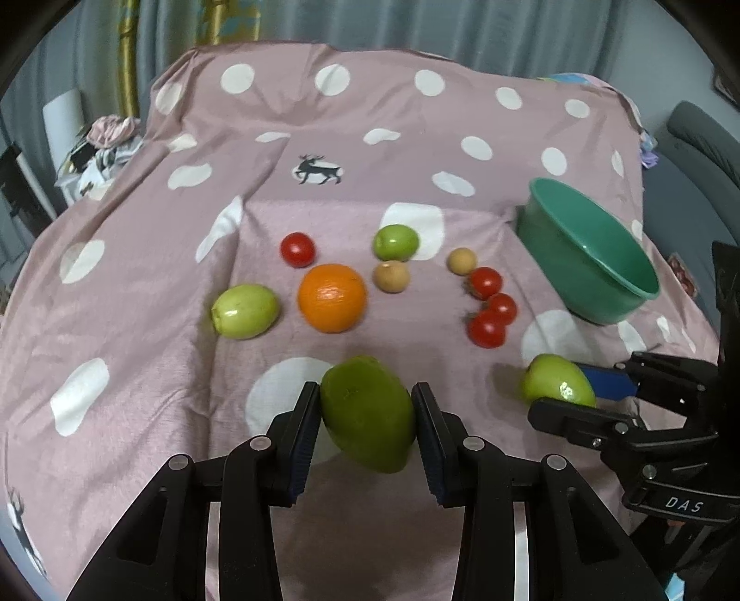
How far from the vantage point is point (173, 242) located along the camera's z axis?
23.3 centimetres

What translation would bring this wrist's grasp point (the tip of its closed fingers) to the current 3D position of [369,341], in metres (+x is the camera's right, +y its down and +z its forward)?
(0.002, -0.016, 0.069)

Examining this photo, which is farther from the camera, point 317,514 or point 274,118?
point 274,118

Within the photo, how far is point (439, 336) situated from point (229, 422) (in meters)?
0.156

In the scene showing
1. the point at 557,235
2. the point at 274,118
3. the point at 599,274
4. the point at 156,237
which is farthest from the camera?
the point at 274,118

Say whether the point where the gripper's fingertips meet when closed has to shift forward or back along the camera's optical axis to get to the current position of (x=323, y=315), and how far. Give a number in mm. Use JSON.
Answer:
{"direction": "forward", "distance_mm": 44}

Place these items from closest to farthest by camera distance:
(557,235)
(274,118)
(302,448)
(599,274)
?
(302,448), (599,274), (557,235), (274,118)

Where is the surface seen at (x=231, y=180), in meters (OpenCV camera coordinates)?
(-0.175, -0.174, 0.307)

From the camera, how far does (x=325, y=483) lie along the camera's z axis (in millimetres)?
134

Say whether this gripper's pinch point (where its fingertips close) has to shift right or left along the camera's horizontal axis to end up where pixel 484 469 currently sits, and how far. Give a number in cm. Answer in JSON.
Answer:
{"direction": "right", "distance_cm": 3.2}

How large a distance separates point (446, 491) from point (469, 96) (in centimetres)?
68.7

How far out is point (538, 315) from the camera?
21.2cm

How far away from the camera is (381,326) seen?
0.209 metres

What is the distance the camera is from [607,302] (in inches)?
7.92

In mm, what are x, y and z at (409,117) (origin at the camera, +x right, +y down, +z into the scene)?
(83, -395, 464)

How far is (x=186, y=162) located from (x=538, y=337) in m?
0.513

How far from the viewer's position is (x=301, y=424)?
88mm

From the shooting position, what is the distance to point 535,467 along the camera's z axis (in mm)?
66

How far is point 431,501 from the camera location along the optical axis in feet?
0.436

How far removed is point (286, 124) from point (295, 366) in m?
0.499

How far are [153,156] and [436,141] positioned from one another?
518mm

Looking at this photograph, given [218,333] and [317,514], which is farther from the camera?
[218,333]

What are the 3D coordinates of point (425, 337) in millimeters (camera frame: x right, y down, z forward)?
(43, 16, 208)

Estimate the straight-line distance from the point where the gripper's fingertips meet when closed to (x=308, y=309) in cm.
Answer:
7.0

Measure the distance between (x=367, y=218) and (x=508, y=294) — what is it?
5.83 inches

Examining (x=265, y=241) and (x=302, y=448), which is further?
(x=265, y=241)

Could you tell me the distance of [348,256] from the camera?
0.827ft
